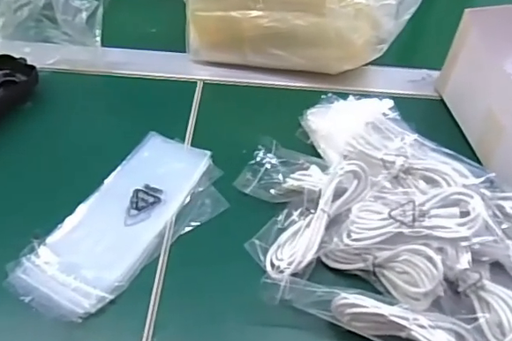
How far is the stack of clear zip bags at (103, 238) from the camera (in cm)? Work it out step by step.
Endpoints: (37, 310), (207, 150)
Actual span ~ 18.5 cm
Span in the image = sqrt((207 - 37)**2 + (310 - 150)**2) = 233 px
Focal length ~ 510 px
Distance = focal length * actual span / span in the image = 510 * 18.5 / 233 = 40.5 cm
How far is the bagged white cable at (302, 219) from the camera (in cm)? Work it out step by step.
Endpoints: (366, 167), (264, 269)
Actual span ~ 11.0 cm
Span in the image = sqrt((366 - 264)**2 + (269 - 167)**2) = 144 px
Distance = focal length * actual span / span in the image = 510 * 11.0 / 144 = 39.0 cm
